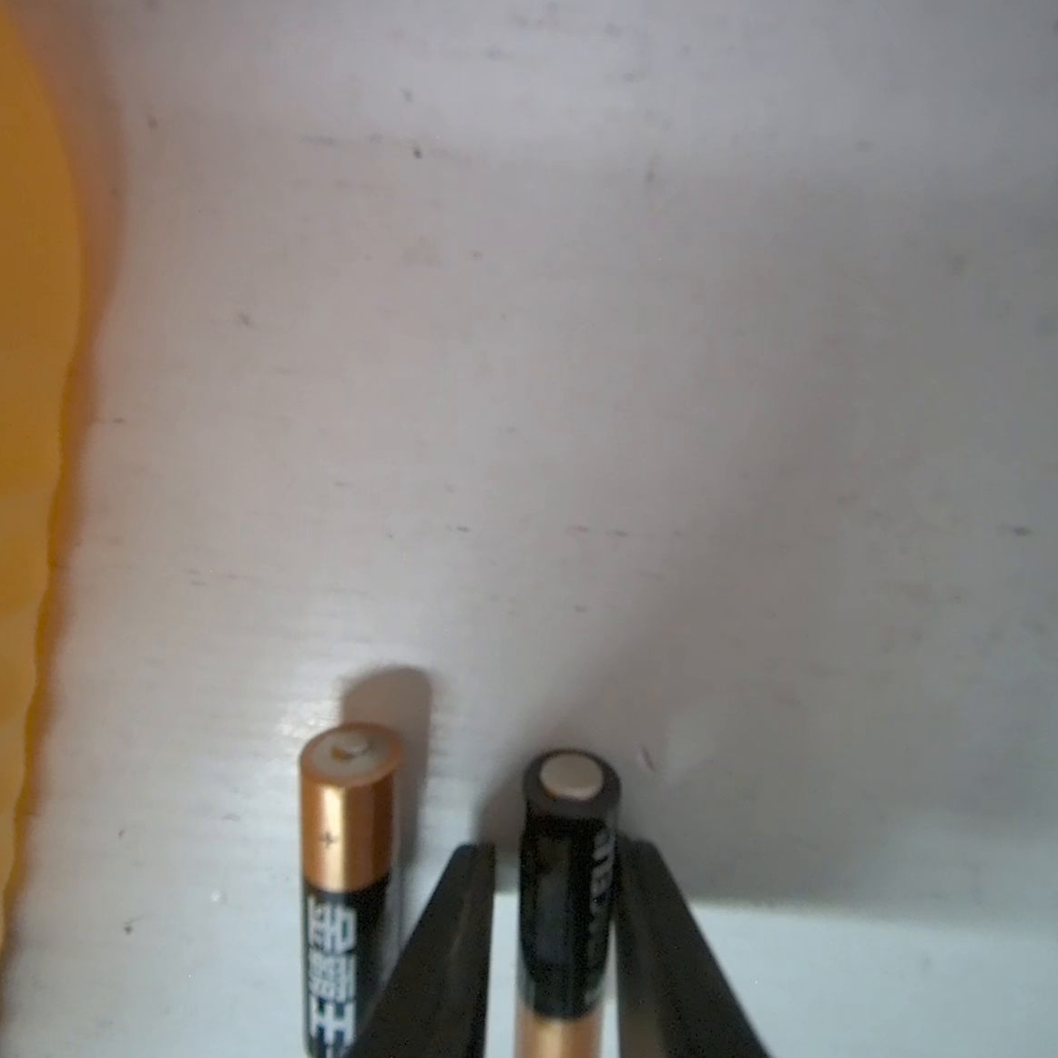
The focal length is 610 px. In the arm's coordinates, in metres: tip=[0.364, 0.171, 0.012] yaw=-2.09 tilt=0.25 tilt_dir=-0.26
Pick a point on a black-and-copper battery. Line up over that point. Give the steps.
Black-and-copper battery: at (348, 764)
Going straight down, the gripper lands at: (547, 876)
Error right in the image ≈ -0.026 m
Error up in the image ≈ 0.022 m
Image right, in the arm's axes = (cos(yaw), sin(yaw)) = (cos(-2.09), sin(-2.09)) = (-0.496, -0.868)
Image up, in the arm's axes = (-sin(yaw), cos(yaw)) = (0.868, -0.496)
Move = error right × image right + error up × image up = -0.026 × (-0.496, -0.868) + 0.022 × (0.868, -0.496) = (0.032, 0.012) m
Target = tip + move = (0.364, 0.171) + (0.032, 0.012) = (0.396, 0.183) m
Distance to move = √(0.032² + 0.012²) = 0.034 m
Lined up before the move (within 0.02 m)? 0.034 ≥ 0.02, so no
